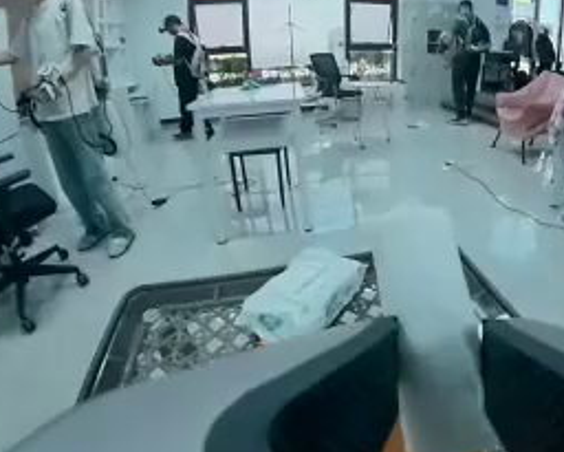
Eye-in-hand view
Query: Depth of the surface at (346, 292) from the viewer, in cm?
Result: 52 cm
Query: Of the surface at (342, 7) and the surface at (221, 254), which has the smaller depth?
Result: the surface at (221, 254)
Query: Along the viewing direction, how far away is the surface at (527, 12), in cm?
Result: 400 cm
